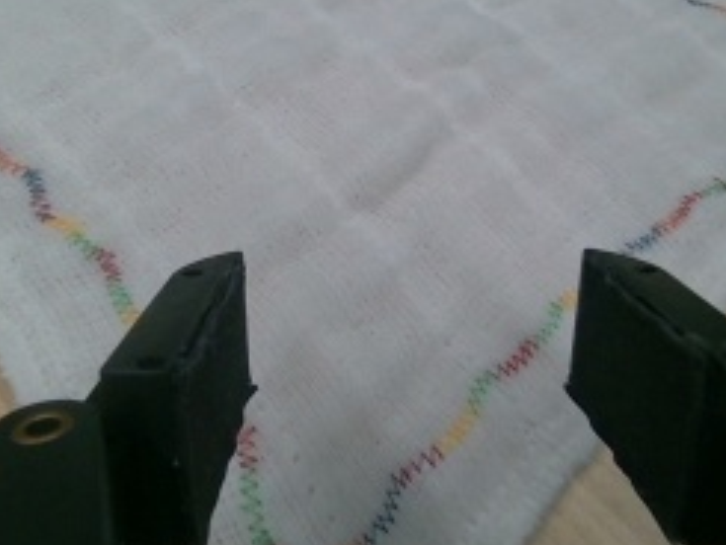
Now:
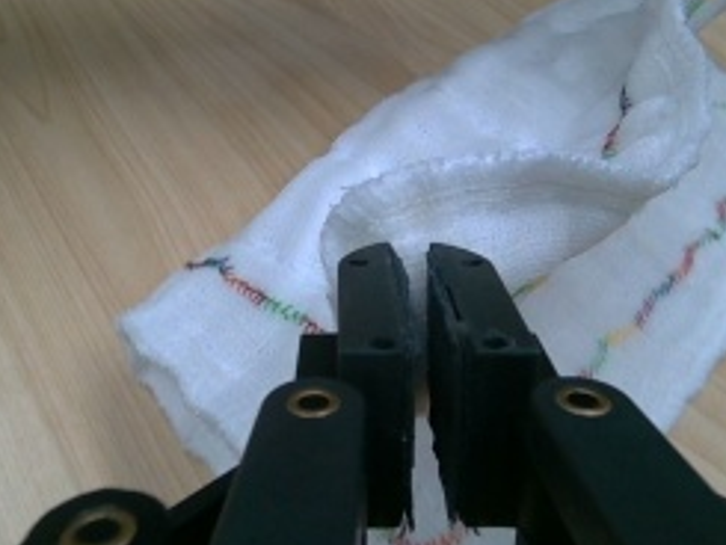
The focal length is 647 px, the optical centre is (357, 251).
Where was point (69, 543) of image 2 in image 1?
on the gripper
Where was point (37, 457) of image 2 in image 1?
out of view
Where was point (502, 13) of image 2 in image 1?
out of view
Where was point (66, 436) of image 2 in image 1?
out of view
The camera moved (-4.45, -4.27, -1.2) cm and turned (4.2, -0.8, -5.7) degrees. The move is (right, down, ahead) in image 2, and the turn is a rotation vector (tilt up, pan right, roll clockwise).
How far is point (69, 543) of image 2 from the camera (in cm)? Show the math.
In image 1: it moves with the camera, so can't triangulate
Depth by eye ~ 5.3 cm
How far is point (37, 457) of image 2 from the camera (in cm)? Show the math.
In image 1: out of view, so can't triangulate
Depth by eye ~ 16.5 cm
